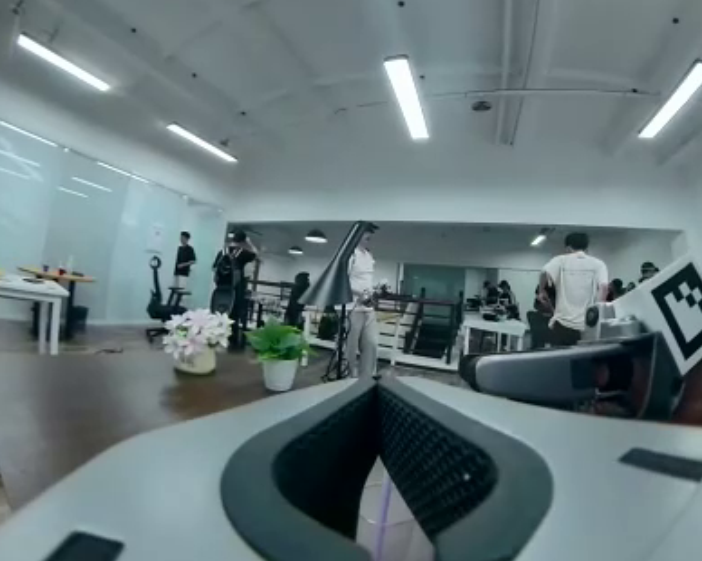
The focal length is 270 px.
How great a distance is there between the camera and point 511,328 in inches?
131.72

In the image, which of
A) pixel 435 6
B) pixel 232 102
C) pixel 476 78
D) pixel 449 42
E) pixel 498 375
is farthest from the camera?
pixel 232 102

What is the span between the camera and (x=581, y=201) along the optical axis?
3.064 meters

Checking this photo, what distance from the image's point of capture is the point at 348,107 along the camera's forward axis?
345.4cm

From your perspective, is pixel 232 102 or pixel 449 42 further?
pixel 232 102

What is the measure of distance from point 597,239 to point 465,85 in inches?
172.40

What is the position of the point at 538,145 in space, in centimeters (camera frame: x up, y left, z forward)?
(199.3, -284.2, 328.0)

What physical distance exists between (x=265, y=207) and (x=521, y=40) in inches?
189.53

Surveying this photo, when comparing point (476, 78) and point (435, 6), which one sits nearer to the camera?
point (435, 6)

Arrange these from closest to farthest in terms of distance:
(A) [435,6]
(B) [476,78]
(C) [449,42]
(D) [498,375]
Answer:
(D) [498,375]
(A) [435,6]
(C) [449,42]
(B) [476,78]

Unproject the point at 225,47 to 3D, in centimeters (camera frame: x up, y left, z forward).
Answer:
(284.5, 164.6, 254.9)

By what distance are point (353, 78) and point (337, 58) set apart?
0.365 meters

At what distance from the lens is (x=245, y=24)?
7.194ft

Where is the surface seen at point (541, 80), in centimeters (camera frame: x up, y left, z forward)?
(209.3, -203.4, 204.2)

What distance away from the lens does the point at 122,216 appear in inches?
136.44

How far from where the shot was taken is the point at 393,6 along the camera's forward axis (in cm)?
178.1

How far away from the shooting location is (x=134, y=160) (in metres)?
3.456

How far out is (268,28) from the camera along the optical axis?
7.403 ft

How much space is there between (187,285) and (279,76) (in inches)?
151.86

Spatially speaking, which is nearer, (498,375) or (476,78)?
(498,375)

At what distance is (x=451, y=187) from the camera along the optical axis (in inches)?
149.59

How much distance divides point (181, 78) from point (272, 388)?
443.5cm

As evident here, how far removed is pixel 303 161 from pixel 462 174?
2.900 meters
